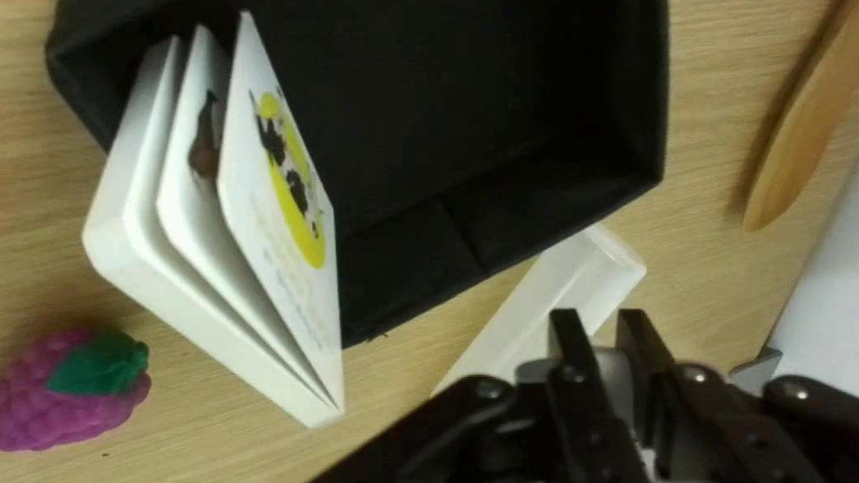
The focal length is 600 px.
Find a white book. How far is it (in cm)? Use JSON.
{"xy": [208, 235], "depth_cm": 14.1}
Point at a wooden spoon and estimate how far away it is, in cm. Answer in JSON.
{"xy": [817, 103], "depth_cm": 34.4}
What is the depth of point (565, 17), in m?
0.243
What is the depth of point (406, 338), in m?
0.342
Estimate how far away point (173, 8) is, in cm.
19.1
